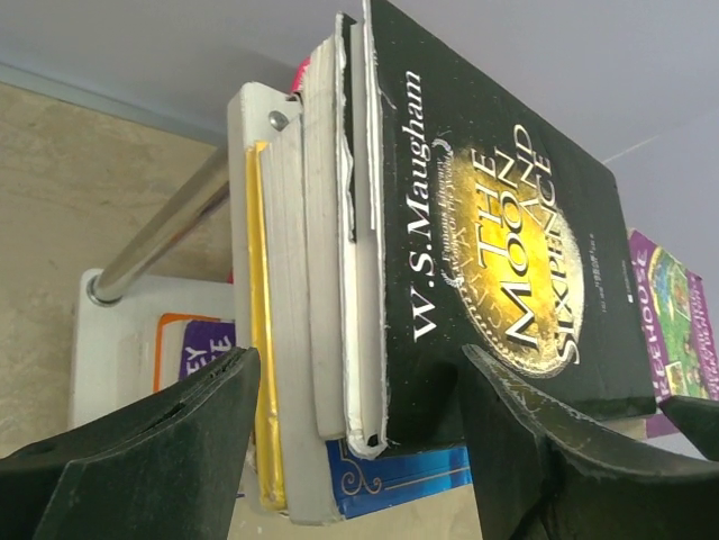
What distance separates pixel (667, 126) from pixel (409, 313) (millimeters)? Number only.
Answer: 901
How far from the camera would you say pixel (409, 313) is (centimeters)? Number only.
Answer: 14.4
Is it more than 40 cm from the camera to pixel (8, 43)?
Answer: yes
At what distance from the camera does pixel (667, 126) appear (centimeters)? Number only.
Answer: 82.2
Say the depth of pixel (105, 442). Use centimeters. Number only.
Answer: 7.6
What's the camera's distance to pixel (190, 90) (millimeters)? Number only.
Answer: 584
